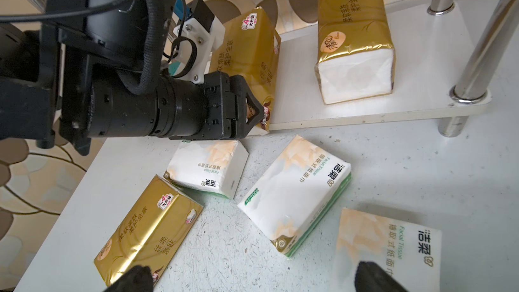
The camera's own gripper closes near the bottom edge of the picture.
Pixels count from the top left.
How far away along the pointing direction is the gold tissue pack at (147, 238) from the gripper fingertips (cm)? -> 17.4 cm
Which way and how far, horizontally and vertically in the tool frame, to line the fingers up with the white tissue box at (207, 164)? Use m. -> left: 0.074 m, down: 0.087 m
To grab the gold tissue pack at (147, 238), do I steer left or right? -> left
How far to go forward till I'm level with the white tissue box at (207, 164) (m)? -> 0.261 m
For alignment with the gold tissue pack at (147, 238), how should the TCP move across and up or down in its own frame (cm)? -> left: 15.5 cm, down: 15.9 cm
